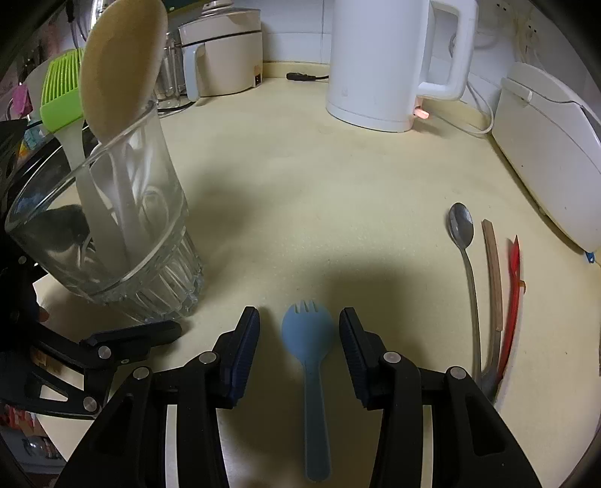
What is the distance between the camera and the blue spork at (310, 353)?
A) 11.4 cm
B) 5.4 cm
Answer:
A)
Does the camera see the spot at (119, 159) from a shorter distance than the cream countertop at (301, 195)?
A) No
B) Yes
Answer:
B)
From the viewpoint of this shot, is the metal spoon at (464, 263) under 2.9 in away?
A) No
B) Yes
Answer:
A)
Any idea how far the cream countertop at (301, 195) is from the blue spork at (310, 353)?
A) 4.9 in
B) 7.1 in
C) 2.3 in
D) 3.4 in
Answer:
A)
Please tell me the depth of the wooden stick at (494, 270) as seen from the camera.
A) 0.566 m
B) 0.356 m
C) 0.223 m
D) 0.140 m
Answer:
D)
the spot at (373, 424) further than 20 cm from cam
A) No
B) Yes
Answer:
A)
